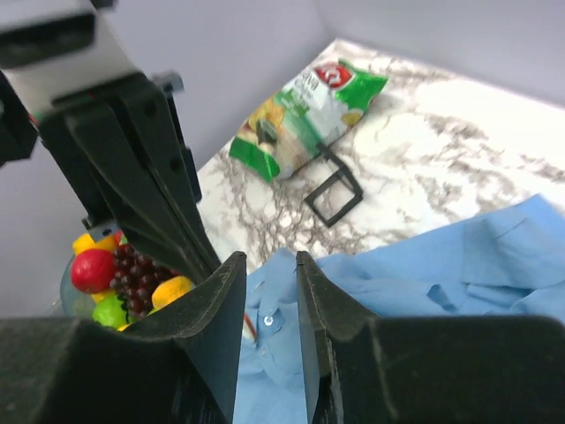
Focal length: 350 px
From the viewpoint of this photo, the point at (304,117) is 54.3 centimetres away.
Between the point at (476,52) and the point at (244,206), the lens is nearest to the point at (476,52).
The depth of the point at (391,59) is 62.4 centimetres.
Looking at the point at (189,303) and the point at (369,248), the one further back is the point at (369,248).
